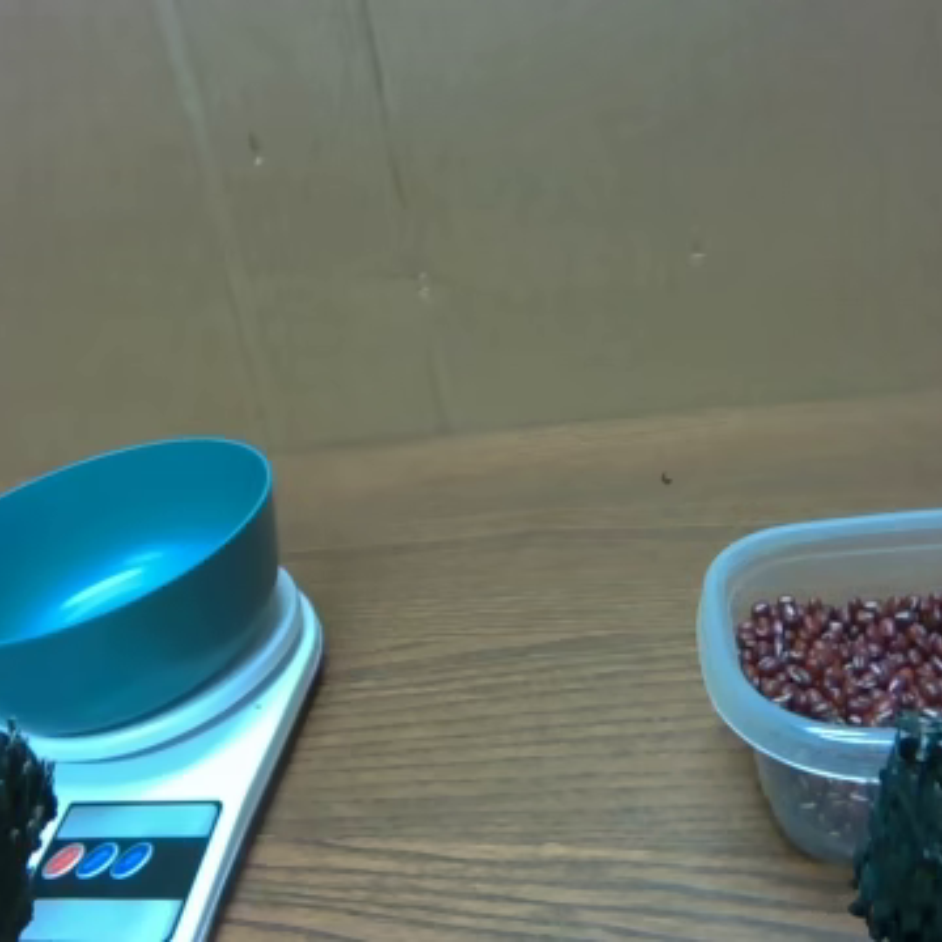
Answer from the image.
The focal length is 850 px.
Q1. Estimate the sideways and vertical offset of the white scale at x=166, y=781 from the gripper's line of sight. In centimetres, please. Roughly is fine. Use signs: + is right and down.
A1. (-12, 18)

Q2. Relative to my gripper, is the teal-blue bowl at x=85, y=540 on the left or the right?
A2. left

Q3. what's the forward distance to the teal-blue bowl from the fingertips along the tool axis
In centimetres, please. Roughly is fine.
A3. 31

Q4. What's the remaining forward stroke to the white scale? In centimetres, please. Roughly is fine.
A4. 18

